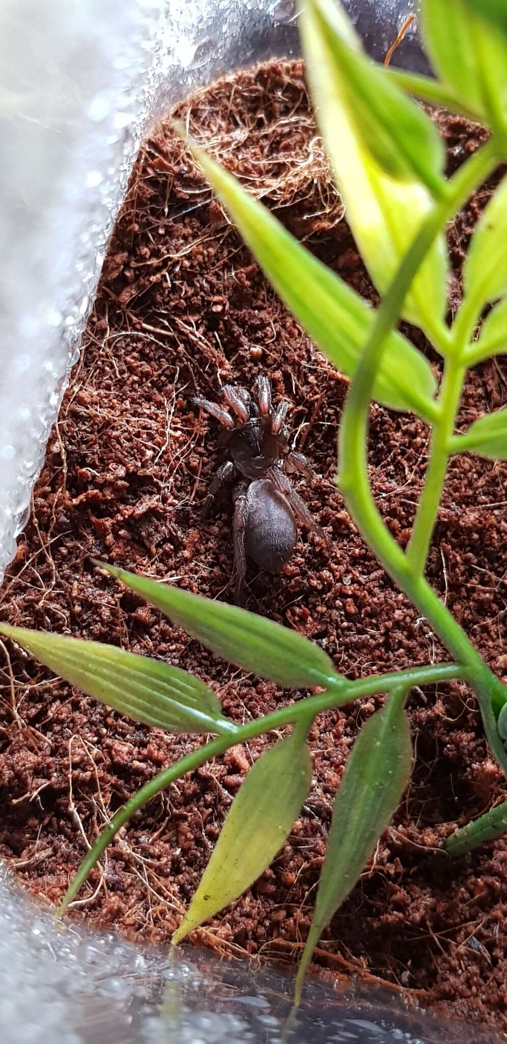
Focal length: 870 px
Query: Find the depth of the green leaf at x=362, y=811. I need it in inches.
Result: approx. 4.6 in
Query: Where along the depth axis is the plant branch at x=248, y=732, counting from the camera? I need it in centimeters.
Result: approx. 11.6 cm
